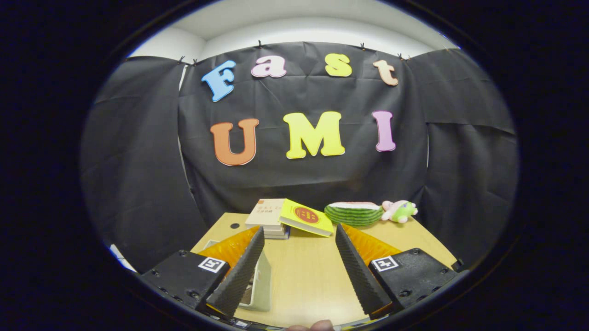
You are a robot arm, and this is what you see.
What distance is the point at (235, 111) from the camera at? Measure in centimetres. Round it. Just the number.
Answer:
79
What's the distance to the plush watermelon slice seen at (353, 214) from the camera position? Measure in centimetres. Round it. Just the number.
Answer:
63
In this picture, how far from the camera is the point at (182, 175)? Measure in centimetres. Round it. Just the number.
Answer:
87
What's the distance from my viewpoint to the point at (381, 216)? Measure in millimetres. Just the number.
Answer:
639
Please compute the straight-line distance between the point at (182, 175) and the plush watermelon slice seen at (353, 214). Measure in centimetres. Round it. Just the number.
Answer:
115
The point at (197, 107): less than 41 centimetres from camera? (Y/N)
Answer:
N
